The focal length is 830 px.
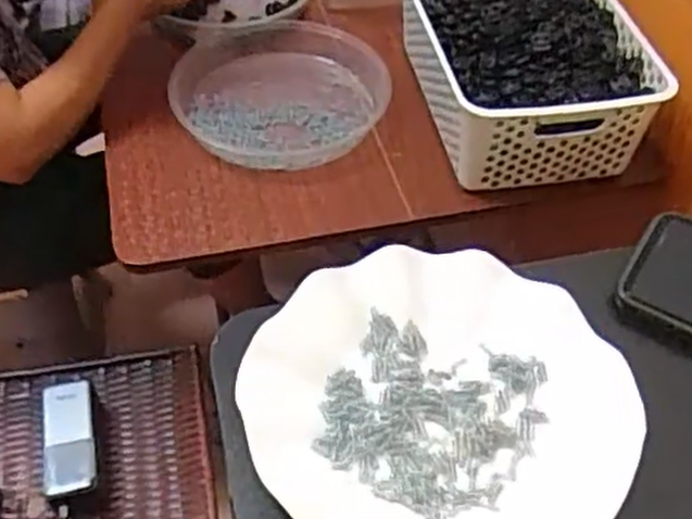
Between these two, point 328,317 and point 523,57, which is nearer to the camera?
point 328,317

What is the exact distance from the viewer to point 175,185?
0.836 m

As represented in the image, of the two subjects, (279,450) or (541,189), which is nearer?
(279,450)

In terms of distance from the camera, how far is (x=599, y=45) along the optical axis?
84.4 cm

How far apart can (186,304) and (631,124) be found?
2.623 ft

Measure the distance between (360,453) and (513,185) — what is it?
0.505 m

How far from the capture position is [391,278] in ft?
1.515

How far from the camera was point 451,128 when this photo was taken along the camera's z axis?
0.846 metres

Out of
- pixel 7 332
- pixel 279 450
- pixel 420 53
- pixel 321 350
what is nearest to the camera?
pixel 279 450

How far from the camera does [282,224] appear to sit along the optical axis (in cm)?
81.4

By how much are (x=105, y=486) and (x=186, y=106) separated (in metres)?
0.417

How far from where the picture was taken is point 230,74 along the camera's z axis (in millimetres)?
959

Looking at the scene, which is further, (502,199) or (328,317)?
(502,199)

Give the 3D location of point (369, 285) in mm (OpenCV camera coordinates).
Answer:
(13, 14, 459)

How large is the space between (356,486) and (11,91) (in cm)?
58.7

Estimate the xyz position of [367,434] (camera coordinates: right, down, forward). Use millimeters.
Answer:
(10, 86, 406)

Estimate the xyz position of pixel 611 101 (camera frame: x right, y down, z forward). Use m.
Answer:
(0.241, -0.144, 0.766)

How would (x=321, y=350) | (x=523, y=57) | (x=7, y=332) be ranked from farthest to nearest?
(x=7, y=332) → (x=523, y=57) → (x=321, y=350)

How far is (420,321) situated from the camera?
0.455 meters

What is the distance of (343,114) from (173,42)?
0.787 ft

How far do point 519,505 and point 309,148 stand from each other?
550 mm

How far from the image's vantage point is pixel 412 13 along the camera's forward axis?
943 mm

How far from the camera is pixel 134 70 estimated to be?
93.5cm
